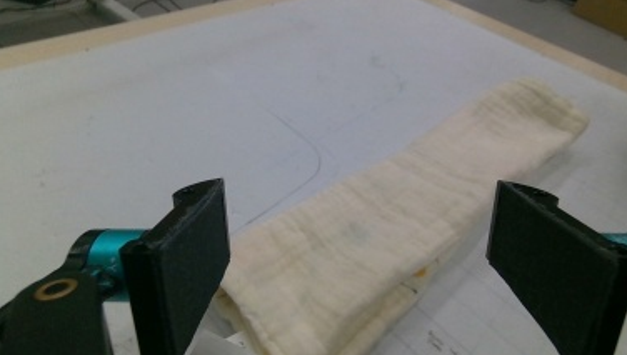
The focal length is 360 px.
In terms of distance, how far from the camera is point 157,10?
1762mm

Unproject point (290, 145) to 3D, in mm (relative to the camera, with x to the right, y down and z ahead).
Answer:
(-16, -22, 254)

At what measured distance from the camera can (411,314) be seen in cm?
17.6

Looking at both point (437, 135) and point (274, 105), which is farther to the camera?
point (274, 105)

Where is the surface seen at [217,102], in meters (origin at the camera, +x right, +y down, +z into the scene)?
(-0.073, -0.057, 0.278)

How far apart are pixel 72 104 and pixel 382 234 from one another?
234 millimetres

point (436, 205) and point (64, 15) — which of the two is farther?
point (64, 15)

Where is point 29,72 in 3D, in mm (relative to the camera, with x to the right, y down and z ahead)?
(-216, -80, 278)

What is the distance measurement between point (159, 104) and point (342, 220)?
170 mm

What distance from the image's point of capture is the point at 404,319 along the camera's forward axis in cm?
17.4

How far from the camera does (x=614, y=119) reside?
331 mm

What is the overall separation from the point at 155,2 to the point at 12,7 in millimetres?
601

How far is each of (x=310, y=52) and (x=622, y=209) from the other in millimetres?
282

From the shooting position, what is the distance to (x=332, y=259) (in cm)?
17.7

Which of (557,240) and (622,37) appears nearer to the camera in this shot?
(557,240)

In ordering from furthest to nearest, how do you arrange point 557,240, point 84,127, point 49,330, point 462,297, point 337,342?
point 84,127 → point 462,297 → point 337,342 → point 557,240 → point 49,330

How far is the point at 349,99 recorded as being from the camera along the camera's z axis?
0.988ft

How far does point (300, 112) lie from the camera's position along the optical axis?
0.281 metres

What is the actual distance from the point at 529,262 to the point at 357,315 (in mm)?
92

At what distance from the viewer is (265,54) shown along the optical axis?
0.337m

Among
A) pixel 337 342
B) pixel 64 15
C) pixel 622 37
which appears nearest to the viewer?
pixel 337 342

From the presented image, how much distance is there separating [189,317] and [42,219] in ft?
0.545

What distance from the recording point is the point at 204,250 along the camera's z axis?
83mm
